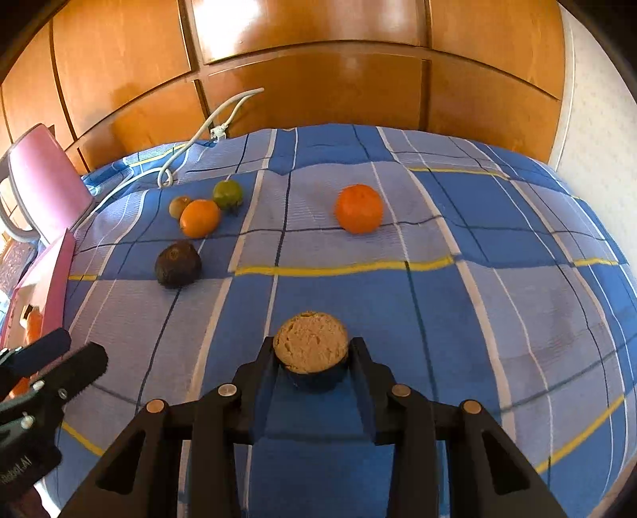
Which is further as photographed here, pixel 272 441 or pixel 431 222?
pixel 431 222

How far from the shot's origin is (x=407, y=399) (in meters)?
0.07

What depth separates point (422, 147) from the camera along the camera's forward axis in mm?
297

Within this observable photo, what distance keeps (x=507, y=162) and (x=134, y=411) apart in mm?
538

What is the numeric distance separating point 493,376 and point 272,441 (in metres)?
0.12

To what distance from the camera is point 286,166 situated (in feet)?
0.91

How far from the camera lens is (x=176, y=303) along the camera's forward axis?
0.16 m

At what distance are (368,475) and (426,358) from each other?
6.9 centimetres

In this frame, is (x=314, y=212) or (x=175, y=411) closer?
(x=175, y=411)

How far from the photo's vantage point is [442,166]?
0.26 m

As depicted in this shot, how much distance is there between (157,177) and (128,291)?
0.876ft

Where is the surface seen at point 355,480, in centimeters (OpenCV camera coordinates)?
(2.0, 9.3, 8.2)

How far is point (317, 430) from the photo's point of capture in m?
0.10

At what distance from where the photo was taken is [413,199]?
0.21m

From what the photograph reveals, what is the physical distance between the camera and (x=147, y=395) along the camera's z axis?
0.11 m

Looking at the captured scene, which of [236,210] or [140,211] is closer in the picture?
[236,210]

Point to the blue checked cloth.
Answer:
(497,319)

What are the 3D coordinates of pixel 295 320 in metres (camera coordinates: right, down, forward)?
(-0.008, 0.020, 0.112)
